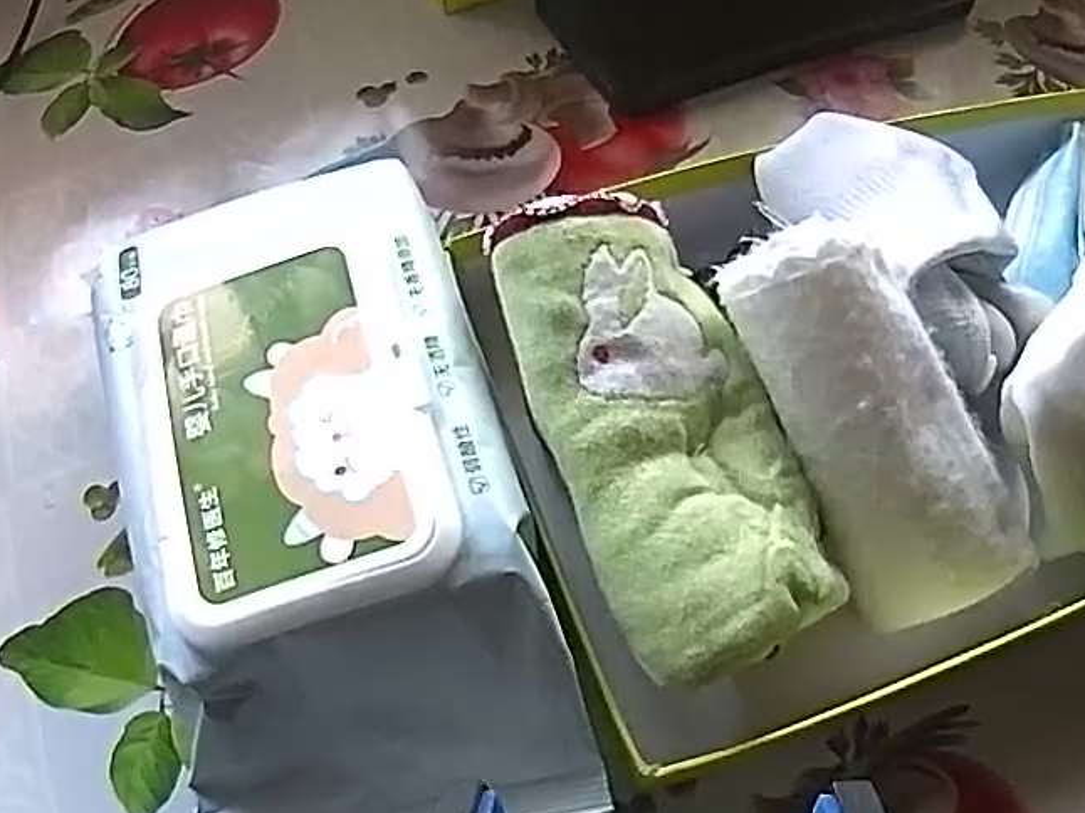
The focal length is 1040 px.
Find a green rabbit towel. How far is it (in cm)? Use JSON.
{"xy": [657, 466], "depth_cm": 22.4}
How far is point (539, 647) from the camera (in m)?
0.217
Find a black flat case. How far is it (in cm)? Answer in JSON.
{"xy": [758, 4], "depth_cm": 34.5}
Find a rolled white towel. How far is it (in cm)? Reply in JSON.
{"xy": [875, 432], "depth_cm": 23.6}
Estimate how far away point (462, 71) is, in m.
0.337
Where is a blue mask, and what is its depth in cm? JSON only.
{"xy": [1052, 214], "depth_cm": 29.5}
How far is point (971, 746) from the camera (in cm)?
26.4
